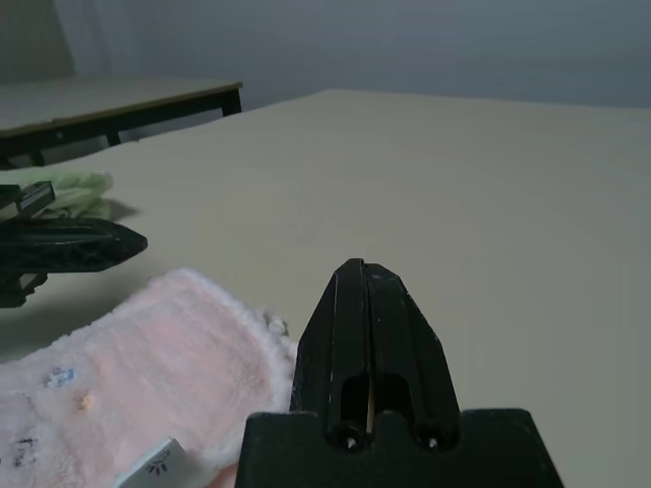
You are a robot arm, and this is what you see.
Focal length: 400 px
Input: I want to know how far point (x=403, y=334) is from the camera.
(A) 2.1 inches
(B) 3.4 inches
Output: B
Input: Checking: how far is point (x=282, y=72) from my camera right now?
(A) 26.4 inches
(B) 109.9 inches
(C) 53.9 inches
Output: C
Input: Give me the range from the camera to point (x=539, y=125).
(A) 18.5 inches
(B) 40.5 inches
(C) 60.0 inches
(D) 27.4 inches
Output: D
